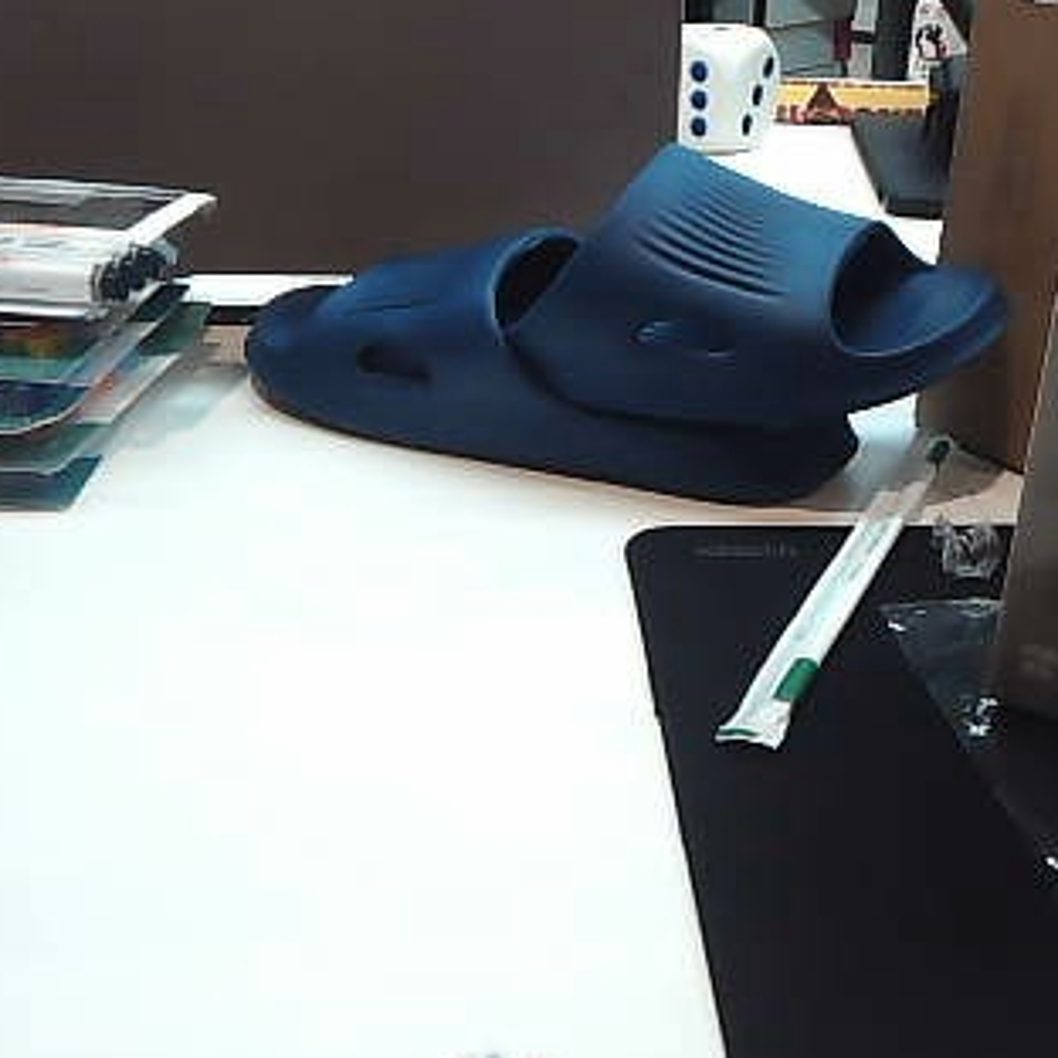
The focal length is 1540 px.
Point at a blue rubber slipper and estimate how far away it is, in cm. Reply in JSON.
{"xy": [720, 303], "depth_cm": 56.4}
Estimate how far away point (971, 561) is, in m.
0.538
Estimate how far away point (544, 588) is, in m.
0.522
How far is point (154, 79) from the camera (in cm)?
72.2
